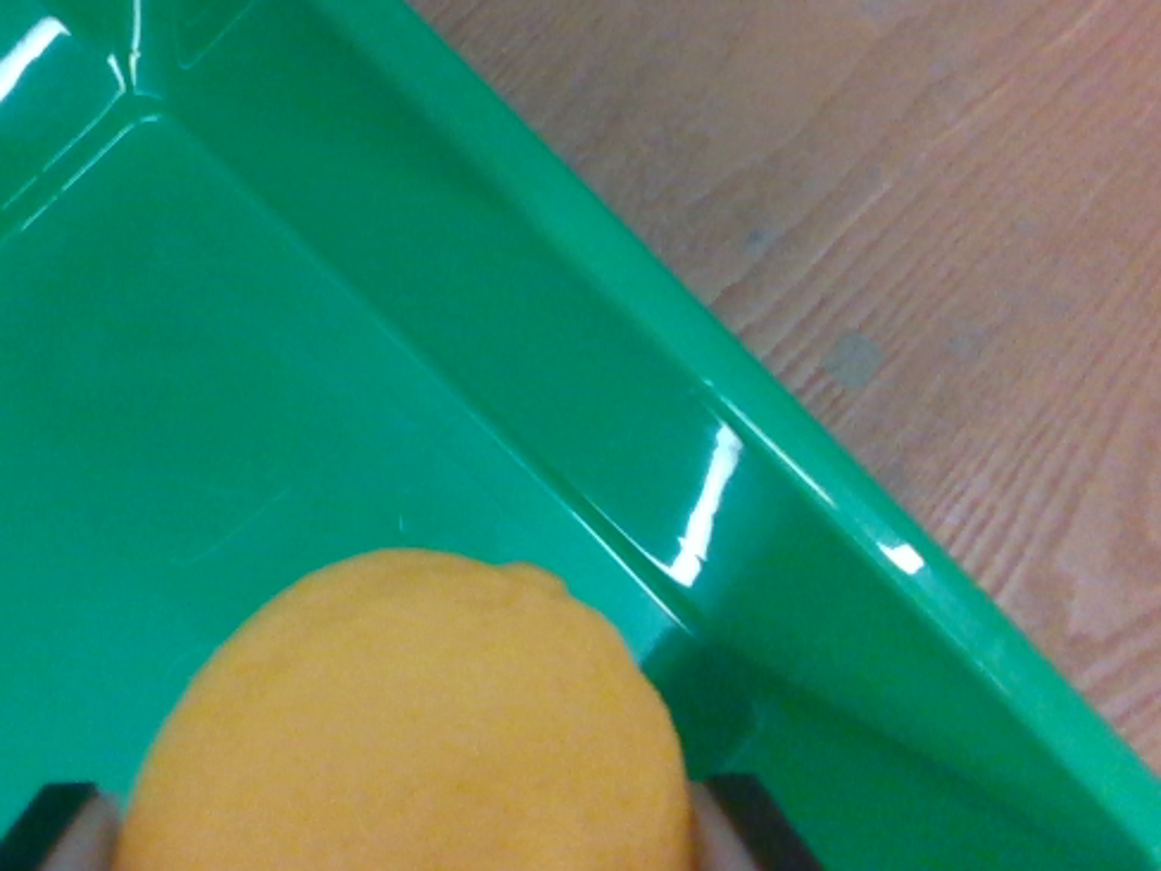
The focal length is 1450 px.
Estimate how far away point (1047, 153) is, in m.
0.40
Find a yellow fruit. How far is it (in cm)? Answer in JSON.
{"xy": [424, 710], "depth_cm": 12.0}
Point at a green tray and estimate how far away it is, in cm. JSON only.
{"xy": [110, 282], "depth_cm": 36.1}
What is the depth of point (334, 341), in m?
0.37
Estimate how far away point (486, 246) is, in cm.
27.6
